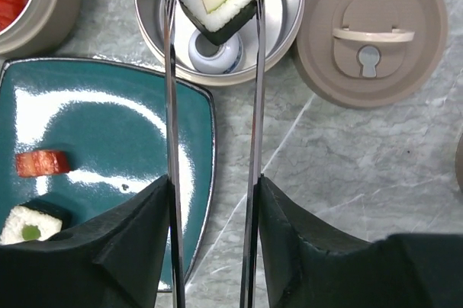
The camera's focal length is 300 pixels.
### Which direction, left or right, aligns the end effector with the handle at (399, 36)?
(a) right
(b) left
(a)

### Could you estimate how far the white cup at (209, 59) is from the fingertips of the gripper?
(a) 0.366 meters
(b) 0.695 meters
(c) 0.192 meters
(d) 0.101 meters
(d)

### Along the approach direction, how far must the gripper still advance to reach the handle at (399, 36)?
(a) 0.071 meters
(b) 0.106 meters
(b)

